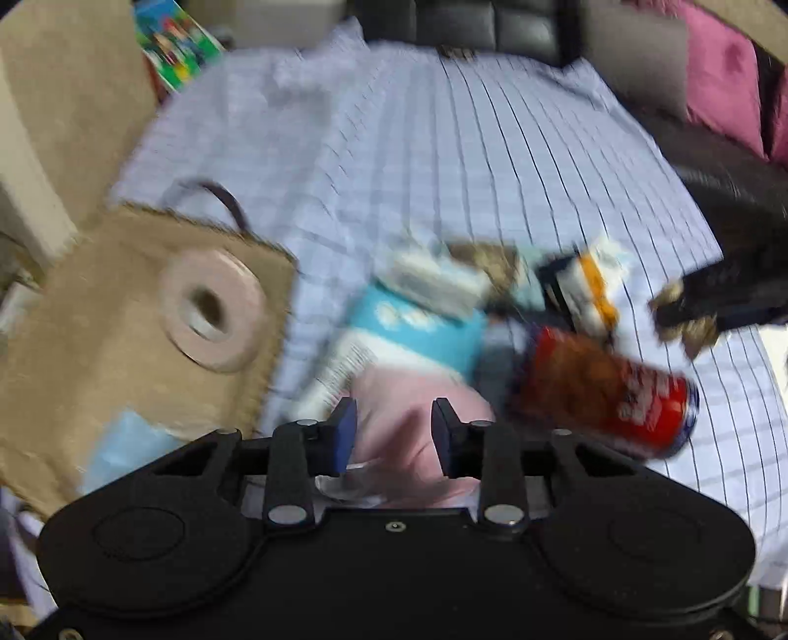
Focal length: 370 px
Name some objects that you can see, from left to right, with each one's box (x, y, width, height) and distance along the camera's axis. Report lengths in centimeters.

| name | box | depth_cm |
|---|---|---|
| beige tape roll | [160, 250, 105, 122] | 25.3 |
| red can | [513, 327, 186, 131] | 23.5 |

